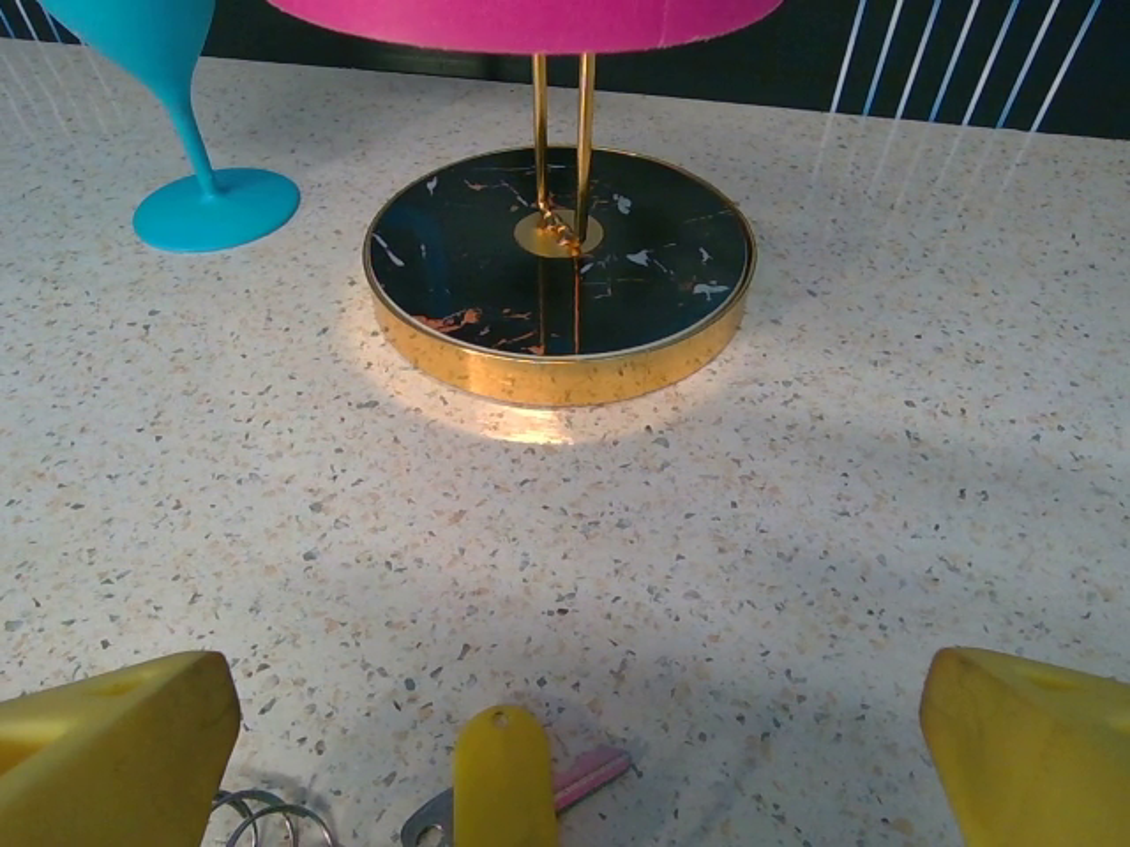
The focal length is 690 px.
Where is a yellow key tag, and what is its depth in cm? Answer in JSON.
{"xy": [504, 780], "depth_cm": 15.4}
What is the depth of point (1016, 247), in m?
0.308
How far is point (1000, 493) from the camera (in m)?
0.215
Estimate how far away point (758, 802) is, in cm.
15.5
